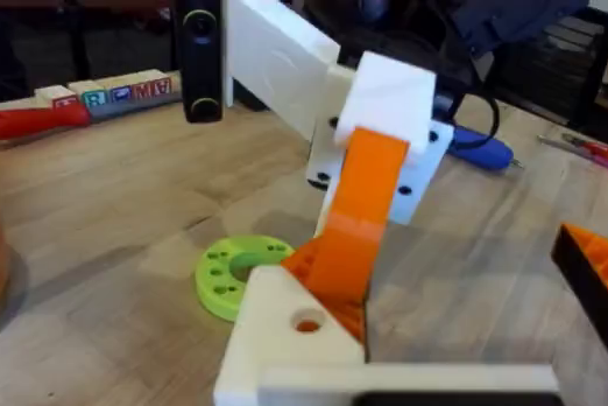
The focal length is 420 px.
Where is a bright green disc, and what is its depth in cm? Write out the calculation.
Pixel: (241, 252)
Endpoints: (202, 305), (263, 235)
Apparent size = √((263 - 202)² + (305 - 235)²) = 93 px
Actual size ≈ 8.2 cm
Distance from the camera = focal length · actual size / apparent size = 420 · 8.2 / 93 = 37.0 cm
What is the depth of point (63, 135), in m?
0.476
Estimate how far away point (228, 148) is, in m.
0.529
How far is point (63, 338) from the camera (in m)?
0.289
